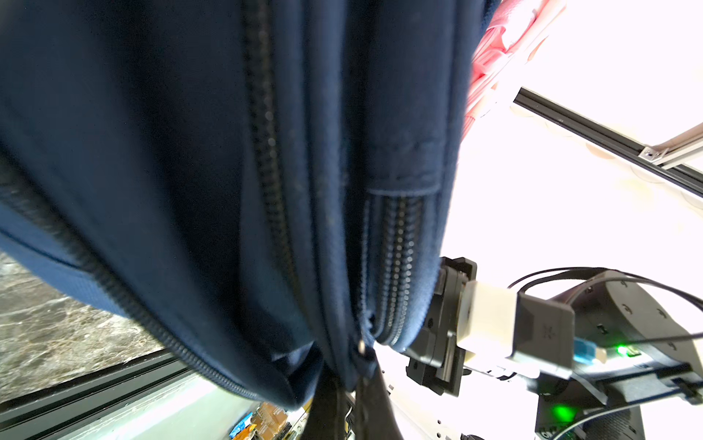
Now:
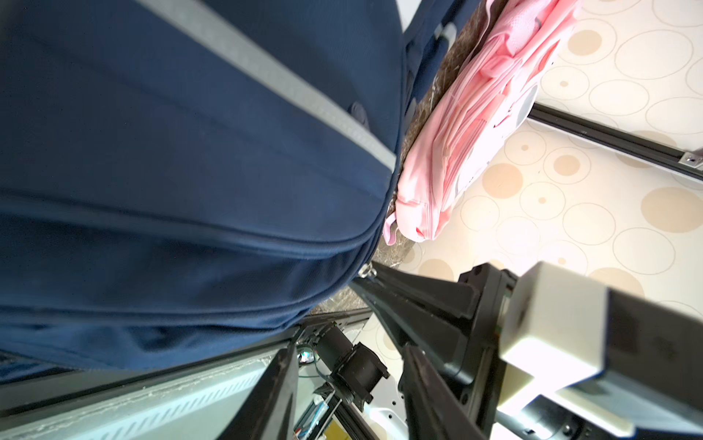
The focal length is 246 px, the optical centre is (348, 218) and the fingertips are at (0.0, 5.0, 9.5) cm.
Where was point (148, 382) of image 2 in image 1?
[128, 400]
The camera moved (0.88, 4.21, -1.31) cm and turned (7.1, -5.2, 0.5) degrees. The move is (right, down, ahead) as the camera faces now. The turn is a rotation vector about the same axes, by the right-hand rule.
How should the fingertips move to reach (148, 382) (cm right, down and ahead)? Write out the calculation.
Match in image 1: (128, 400)
Lens distortion: small
Without the rotation = (128, 400) rotated by (-7.1, 5.2, -0.5) degrees = (147, 437)
Shift in y = 437 - 382 = 55 px
Pixels from centre = 437 - 218 = 219 px
Depth = (focal length * move down - pixels from centre * move ahead) / shift = (246 * 4.21 - 219 * (-1.31)) / 55 = (1035.66 - (-286.89)) / 55 = 1322.55 / 55 = 24.0 cm
Right of the camera ≈ -19.6 cm
Down from the camera ≈ 15.0 cm
From the fingertips = (right, down, depth) - fingertips = (-19.6, 15.0, 24.0) - (0.0, 5.0, 9.5) = (-19.6, 10.0, 14.5) cm
Between the fingers? no
